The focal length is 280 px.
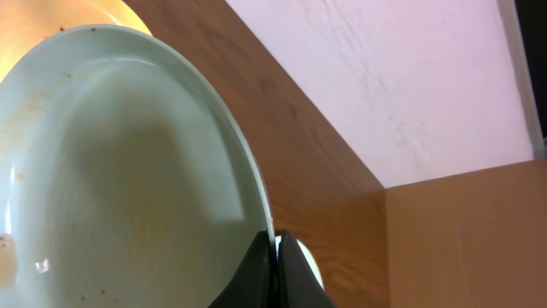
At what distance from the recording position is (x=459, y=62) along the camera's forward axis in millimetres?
514

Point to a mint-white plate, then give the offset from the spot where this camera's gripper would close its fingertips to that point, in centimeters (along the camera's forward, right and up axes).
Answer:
[128,171], offset (3.4, -6.6, 2.6)

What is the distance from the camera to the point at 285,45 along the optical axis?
55.8 cm

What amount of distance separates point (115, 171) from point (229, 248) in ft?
0.22

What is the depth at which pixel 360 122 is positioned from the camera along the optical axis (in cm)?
67.6

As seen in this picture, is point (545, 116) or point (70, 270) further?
point (545, 116)

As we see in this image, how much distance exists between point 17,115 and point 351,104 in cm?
60.2

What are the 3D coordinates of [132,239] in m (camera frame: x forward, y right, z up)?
(0.131, -0.066, -0.042)

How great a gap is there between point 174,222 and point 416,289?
72.4 centimetres

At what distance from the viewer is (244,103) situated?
0.46 meters

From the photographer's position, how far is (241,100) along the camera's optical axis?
18.07 inches

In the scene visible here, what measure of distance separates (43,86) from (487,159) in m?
0.85

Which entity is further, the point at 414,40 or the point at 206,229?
the point at 414,40

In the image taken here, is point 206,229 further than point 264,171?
No

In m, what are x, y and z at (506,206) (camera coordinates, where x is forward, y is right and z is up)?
(0.634, 0.544, -0.124)

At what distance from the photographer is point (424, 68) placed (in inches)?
21.08

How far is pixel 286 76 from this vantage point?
595 millimetres

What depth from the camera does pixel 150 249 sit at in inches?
5.07
